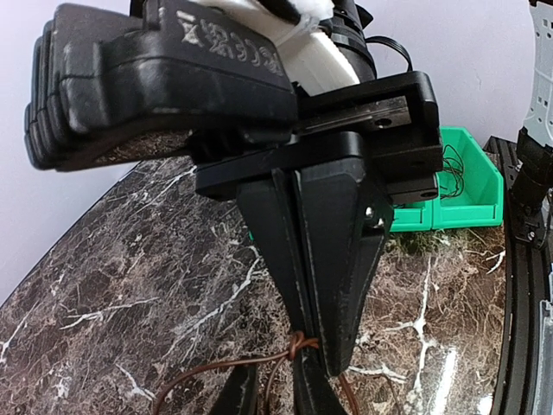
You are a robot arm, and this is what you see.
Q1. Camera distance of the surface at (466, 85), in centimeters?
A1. 49.6 centimeters.

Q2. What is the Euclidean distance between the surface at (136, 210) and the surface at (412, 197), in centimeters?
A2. 47.9 centimeters.

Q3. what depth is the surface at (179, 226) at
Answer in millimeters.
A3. 452 millimeters.

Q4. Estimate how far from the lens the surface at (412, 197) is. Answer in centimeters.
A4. 12.2 centimeters.

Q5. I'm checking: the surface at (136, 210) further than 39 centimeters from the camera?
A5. Yes.

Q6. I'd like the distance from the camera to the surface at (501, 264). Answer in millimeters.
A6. 317 millimeters.

